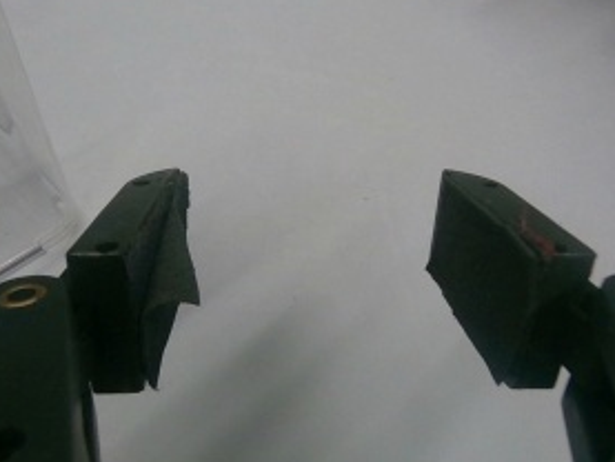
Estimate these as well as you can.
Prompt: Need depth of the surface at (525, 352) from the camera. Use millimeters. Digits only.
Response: 83

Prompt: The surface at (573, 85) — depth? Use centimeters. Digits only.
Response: 22.2

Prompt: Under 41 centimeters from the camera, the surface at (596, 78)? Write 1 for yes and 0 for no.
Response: 1

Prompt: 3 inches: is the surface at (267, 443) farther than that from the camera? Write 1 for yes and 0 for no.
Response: 1

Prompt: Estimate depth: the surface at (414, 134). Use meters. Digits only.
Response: 0.187

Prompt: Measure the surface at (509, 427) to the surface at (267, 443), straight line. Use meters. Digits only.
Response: 0.068

